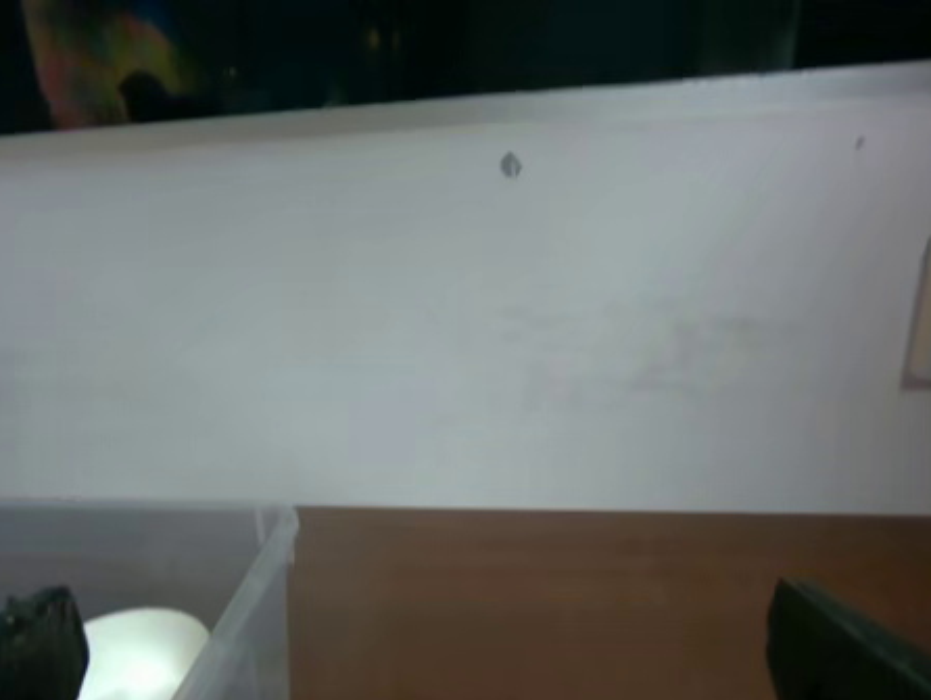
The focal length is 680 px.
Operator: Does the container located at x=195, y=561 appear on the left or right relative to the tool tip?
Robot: left
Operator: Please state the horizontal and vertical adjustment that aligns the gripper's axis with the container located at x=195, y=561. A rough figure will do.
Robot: left 15cm and down 23cm
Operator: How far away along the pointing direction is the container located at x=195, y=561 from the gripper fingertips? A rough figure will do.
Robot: about 29cm
